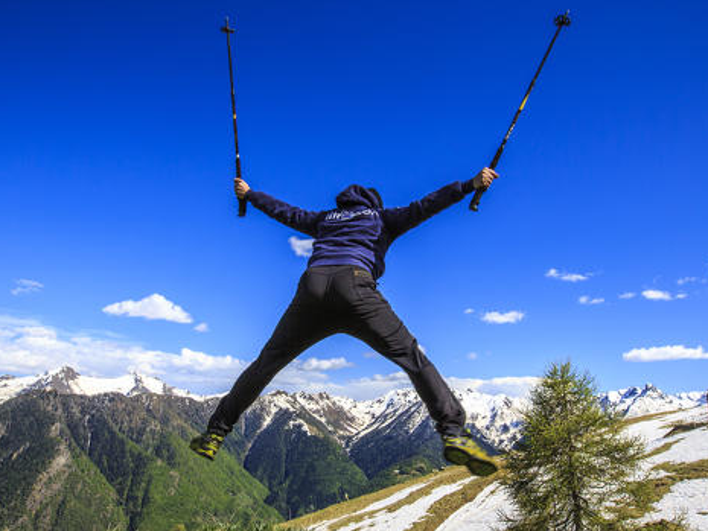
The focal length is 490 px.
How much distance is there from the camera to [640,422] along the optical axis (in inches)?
2868

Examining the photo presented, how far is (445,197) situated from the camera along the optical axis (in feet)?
19.6

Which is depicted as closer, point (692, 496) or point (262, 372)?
point (262, 372)

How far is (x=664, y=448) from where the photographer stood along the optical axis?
50023mm

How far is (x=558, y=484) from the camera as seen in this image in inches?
955

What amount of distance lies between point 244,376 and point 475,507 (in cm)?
5362

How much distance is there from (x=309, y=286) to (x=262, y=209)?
2.19 m

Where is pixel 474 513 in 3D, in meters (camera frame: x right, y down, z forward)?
(12.37, 25.59, 49.45)

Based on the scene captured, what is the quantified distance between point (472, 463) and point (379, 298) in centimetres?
203

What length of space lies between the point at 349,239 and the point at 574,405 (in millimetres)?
25194

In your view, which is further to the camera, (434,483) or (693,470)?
(434,483)

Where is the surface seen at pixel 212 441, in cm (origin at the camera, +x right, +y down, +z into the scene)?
(-172, 214, 584)

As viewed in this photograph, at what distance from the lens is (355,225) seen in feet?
19.9

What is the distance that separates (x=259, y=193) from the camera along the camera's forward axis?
723 centimetres

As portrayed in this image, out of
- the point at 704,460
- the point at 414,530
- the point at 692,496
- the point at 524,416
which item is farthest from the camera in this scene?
the point at 414,530

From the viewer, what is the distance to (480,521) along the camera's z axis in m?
46.4

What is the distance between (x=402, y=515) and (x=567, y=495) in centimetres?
3638

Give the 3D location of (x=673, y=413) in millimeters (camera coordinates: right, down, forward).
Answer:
(49872, 23078, 75226)

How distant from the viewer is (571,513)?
80.3 ft

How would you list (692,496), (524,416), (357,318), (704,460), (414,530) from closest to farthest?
(357,318) → (524,416) → (692,496) → (704,460) → (414,530)

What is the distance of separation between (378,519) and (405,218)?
2335 inches

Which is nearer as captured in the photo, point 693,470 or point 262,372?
point 262,372

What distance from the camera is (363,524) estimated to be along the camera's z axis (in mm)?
57491
